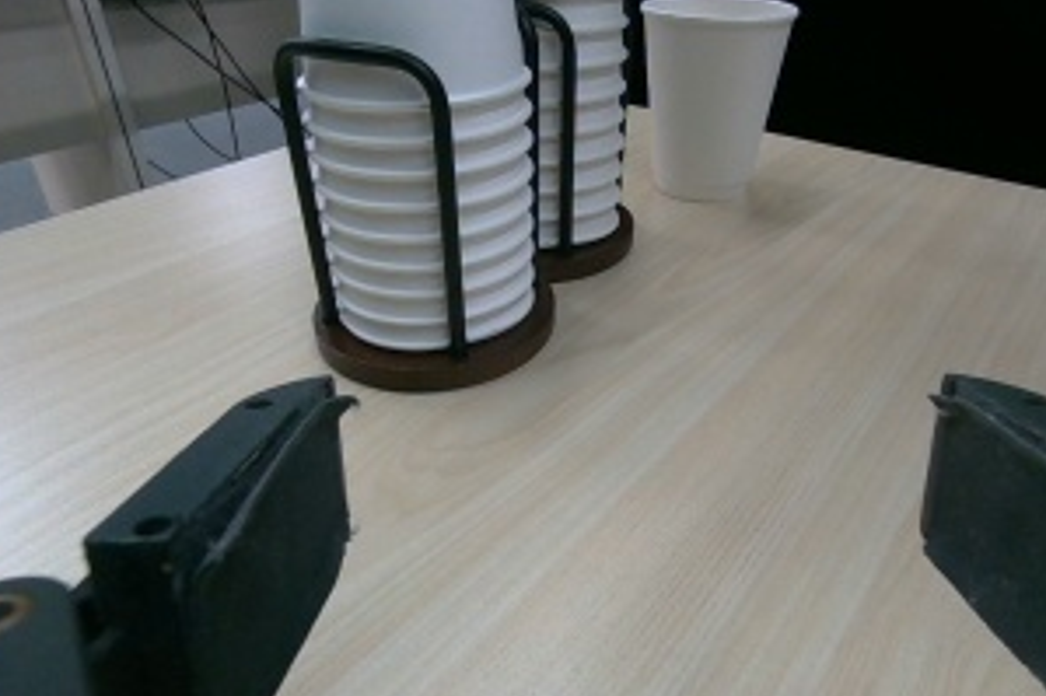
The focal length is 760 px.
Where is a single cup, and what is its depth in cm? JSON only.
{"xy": [718, 89], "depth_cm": 41.7}
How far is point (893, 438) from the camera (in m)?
0.278
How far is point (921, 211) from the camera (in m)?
0.456
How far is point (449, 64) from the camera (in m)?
0.246
